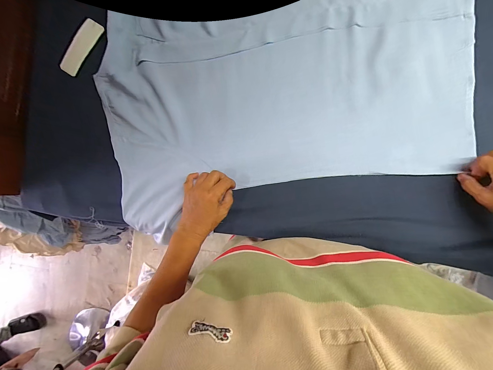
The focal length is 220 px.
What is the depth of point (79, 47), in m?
0.459
